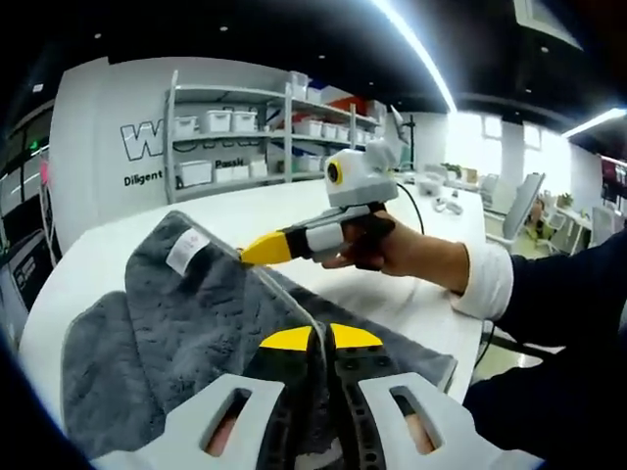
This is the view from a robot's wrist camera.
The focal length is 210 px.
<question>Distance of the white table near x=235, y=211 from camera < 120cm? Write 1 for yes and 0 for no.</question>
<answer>1</answer>
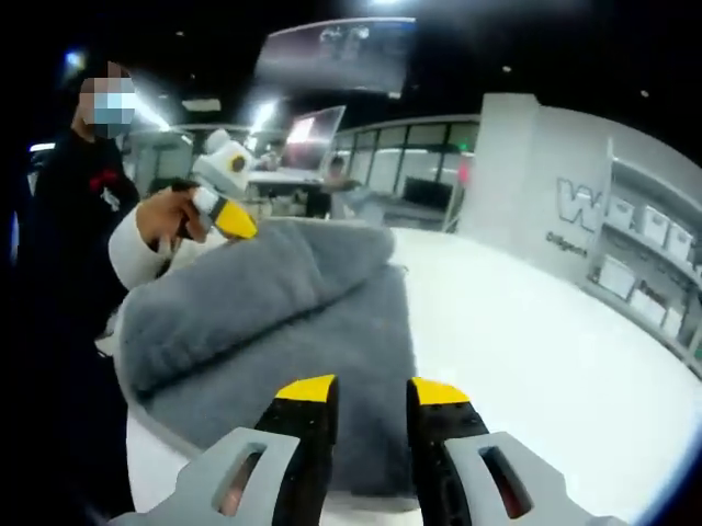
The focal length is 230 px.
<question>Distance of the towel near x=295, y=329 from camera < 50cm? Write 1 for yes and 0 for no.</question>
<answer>1</answer>
